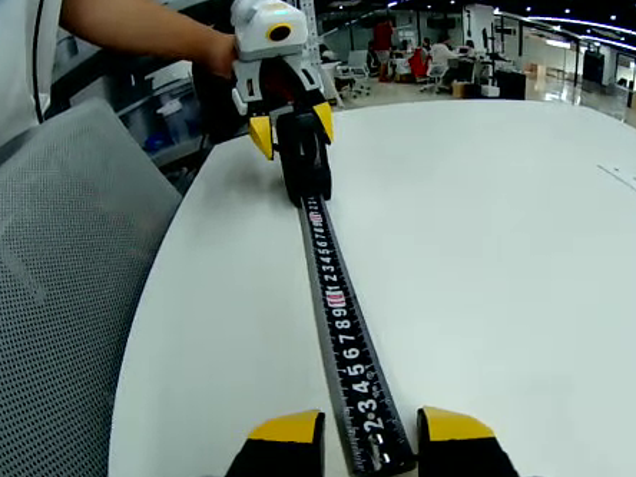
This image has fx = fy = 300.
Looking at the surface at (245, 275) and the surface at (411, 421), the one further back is the surface at (245, 275).
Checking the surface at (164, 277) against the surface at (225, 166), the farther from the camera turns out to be the surface at (225, 166).
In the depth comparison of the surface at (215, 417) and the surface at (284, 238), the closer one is the surface at (215, 417).
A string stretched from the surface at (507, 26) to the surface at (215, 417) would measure 6.764 m.
